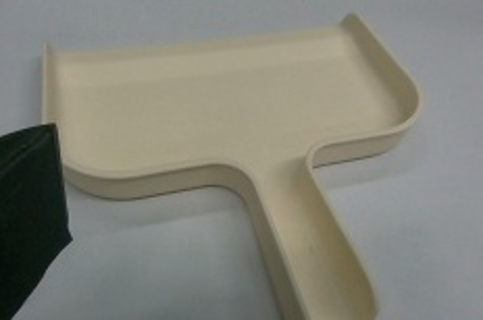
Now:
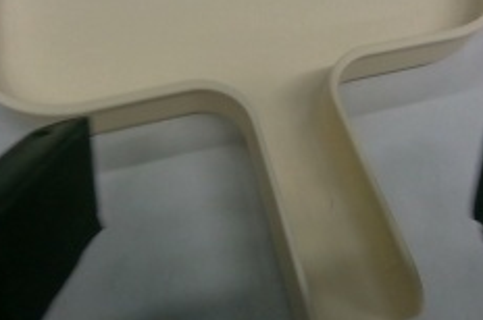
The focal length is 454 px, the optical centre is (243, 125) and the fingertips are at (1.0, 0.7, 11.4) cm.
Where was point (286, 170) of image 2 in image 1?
[278, 225]
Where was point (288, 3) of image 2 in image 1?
[273, 109]
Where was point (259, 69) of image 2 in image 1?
[255, 154]
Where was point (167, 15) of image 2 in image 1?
[187, 116]
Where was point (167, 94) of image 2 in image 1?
[192, 167]
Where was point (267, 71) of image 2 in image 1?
[261, 155]
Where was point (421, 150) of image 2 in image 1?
[374, 213]
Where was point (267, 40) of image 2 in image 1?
[260, 134]
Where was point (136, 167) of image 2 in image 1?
[166, 223]
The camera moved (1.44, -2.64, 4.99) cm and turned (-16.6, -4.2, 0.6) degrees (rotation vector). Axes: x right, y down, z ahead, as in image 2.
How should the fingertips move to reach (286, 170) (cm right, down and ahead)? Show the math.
Same point in image 1: (278, 225)
Lens distortion: small
Corrected for the turn = (278, 225) rotated by (16.6, 4.2, -0.6) degrees = (311, 92)
Shift in y = 92 − 170 = -78 px
Pixels from centre = 92 − 125 = -33 px
Depth = (focal length × move down − pixels from centre × move ahead) ÷ shift = (454 × (-2.64) − (-33) × 4.99) ÷ (-78) = (-1198.56 − (-164.67)) ÷ (-78) = -1033.89 ÷ (-78) = 13.3 cm
Right of the camera = (x − centre x) × depth ÷ focal length = (286 − 243) × 13.3 ÷ 454 = 1.3 cm
Down from the camera = (y − centre y) × depth ÷ focal length = (170 − 125) × 13.3 ÷ 454 = 1.3 cm
Offset = (right, down, depth) − fingertips = (1.3, 1.3, 13.3) − (1.0, 0.7, 11.4) = (0.3, 0.6, 1.9) cm
If I closed now, would that point be between the fingertips? no
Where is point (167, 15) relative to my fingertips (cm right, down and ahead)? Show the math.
Same point in image 1: (187, 116)
Lens distortion: small
Corrected for the turn = (187, 116) rotated by (16.6, 4.2, -0.6) degrees = (218, -19)
Shift in x = 218 − 167 = 51 px
Pixels from centre = 218 − 243 = -25 px
Depth = (focal length × move right − pixels from centre × move ahead) ÷ shift = (454 × 1.44 − (-25) × 4.99) ÷ 51 = (653.76 − (-124.75)) ÷ 51 = 778.51 ÷ 51 = 15.3 cm
Right of the camera = (x − centre x) × depth ÷ focal length = (167 − 243) × 15.3 ÷ 454 = -2.6 cm
Down from the camera = (y − centre y) × depth ÷ focal length = (15 − 125) × 15.3 ÷ 454 = -3.7 cm
Offset = (right, down, depth) − fingertips = (-2.6, -3.7, 15.3) − (1.0, 0.7, 11.4) = (-3.6, -4.4, 3.9) cm
If I closed now, would that point be between the fingertips? no
